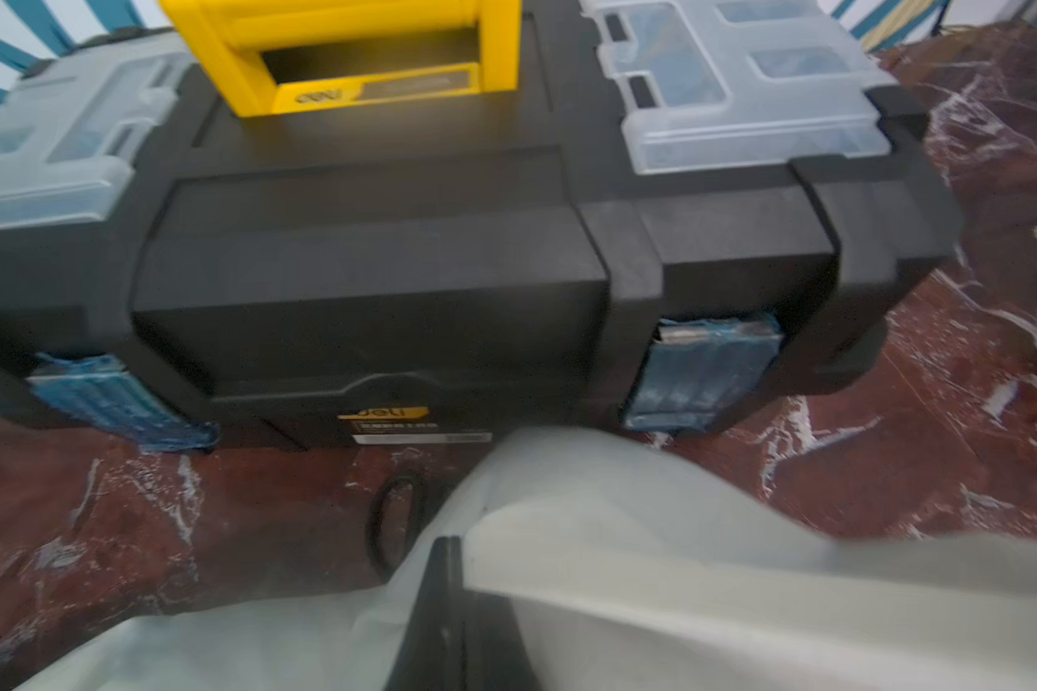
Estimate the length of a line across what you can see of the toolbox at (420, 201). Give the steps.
Physical size ≈ 20.0 cm
Opposite edges: (420, 17), (422, 442)
Size in the image = sqrt((422 - 420)^2 + (442 - 17)^2) = 425 px
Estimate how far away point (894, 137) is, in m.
0.138
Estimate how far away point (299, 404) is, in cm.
19.3
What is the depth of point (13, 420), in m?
0.205
